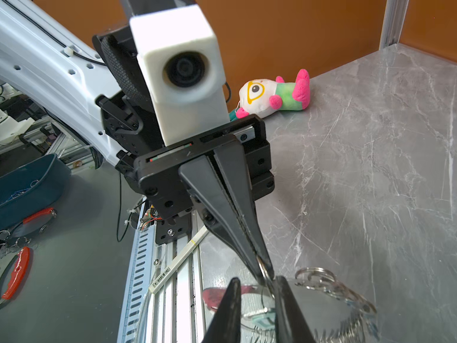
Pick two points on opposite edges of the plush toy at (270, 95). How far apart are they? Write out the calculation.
True span ≈ 17.8 cm
Endpoints: (239, 101), (309, 88)
Span in pixels = √((309 - 239)² + (101 - 88)²) = 71 px
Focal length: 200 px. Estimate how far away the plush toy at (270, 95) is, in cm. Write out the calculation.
Depth = focal length × true span / span in pixels = 200 × 17.8 / 71 = 50.1 cm
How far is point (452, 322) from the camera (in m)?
0.222
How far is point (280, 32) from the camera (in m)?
0.583
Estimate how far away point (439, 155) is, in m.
0.353
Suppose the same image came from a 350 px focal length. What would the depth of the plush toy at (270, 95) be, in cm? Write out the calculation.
Depth = focal length × true span / span in pixels = 350 × 17.8 / 71 = 87.7 cm
